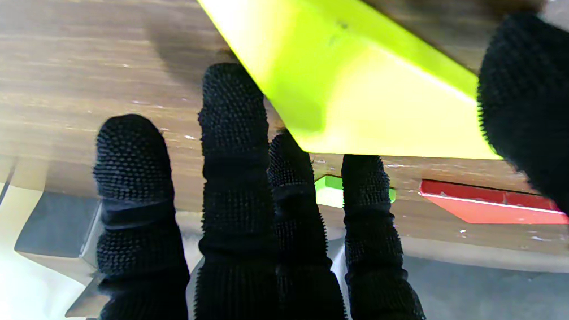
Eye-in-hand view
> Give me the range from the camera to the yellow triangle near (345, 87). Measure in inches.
3.3
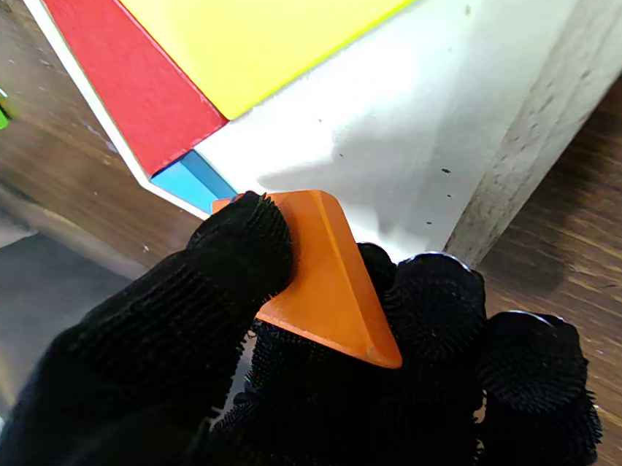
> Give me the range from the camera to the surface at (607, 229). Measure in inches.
3.5
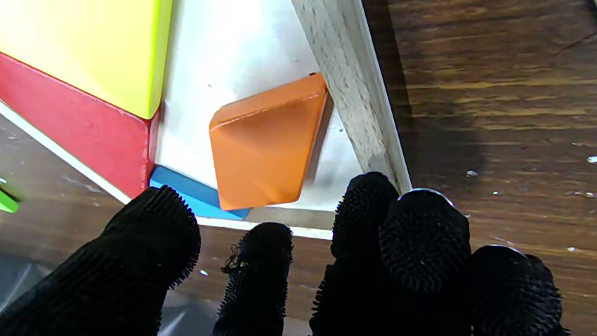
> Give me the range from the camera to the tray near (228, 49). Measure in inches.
4.2
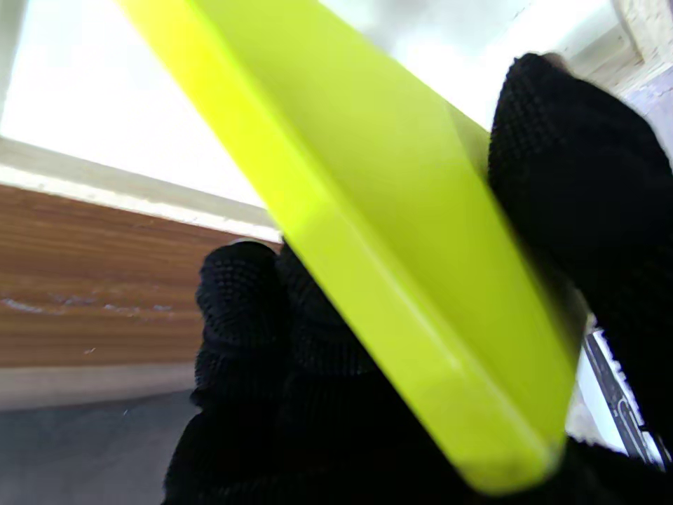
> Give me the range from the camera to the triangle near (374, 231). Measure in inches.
2.2
